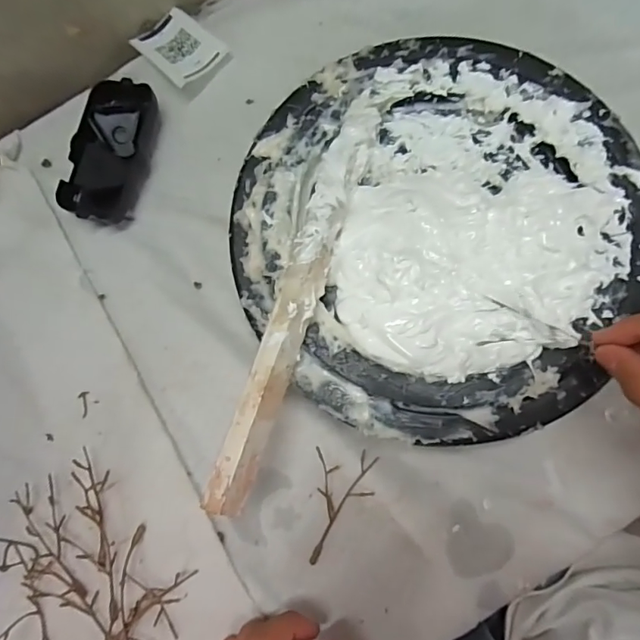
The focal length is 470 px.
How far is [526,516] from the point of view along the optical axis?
12.15 inches

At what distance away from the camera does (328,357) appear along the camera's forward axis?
0.30 m

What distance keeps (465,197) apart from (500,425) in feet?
0.48

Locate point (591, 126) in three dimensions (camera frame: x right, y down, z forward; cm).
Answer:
(17.9, -12.7, 30.4)

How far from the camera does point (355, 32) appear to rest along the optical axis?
14.78 inches

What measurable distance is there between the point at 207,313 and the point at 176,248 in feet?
0.19

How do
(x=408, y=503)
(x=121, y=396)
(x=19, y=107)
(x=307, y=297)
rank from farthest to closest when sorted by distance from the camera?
1. (x=19, y=107)
2. (x=121, y=396)
3. (x=408, y=503)
4. (x=307, y=297)

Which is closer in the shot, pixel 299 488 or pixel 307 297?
pixel 307 297

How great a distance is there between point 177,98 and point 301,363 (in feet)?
0.78

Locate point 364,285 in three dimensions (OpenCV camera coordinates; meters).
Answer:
(0.029, -0.023, 0.301)

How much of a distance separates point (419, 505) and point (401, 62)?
302 mm

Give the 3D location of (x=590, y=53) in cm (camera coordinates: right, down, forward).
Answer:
(22.0, -21.7, 37.4)

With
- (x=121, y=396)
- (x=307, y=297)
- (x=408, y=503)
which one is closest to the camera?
(x=307, y=297)

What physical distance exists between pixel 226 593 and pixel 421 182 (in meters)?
0.30

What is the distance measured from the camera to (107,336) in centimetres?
34.8

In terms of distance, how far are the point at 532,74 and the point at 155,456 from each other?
372 millimetres

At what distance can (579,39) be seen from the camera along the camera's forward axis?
0.38 m

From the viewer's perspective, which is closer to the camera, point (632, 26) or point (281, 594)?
point (281, 594)

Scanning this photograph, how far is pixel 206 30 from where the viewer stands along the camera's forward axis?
37.3cm

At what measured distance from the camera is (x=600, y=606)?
1.203ft

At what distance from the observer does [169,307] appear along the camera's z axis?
0.35 m

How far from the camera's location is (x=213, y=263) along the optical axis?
353mm

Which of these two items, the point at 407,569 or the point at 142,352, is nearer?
the point at 407,569
